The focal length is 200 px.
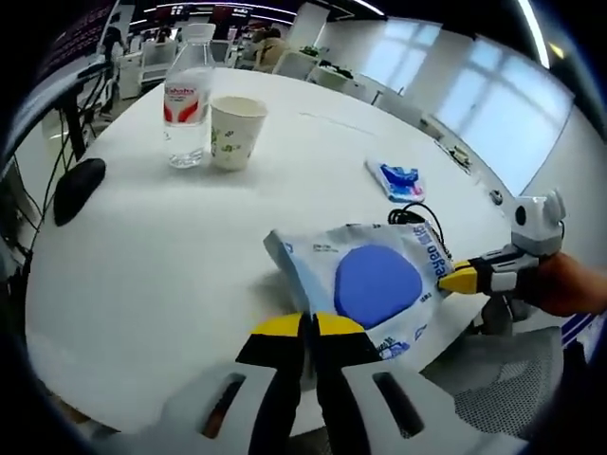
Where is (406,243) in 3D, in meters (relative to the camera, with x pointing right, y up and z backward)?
(0.111, -0.019, -0.212)

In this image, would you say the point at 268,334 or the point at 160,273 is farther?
the point at 160,273

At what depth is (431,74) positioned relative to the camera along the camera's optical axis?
1.965 meters

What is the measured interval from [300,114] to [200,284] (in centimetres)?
46.3

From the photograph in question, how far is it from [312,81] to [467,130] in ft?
8.364

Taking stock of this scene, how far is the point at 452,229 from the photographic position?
1.181 feet

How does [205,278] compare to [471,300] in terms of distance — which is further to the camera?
[471,300]

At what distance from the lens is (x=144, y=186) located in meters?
0.170

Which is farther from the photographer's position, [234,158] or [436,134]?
[436,134]

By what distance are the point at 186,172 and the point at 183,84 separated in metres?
0.109

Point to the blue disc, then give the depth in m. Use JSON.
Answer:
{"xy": [379, 285], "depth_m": 0.161}

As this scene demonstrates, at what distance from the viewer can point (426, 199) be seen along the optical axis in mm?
395

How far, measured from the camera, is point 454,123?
1893mm

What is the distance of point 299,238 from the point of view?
0.154 metres

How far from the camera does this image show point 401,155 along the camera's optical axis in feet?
1.738

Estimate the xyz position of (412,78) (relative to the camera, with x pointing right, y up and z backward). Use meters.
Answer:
(1.672, 2.423, -2.285)

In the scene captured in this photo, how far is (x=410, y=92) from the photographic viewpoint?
2.386m

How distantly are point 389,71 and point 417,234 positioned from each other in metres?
3.955
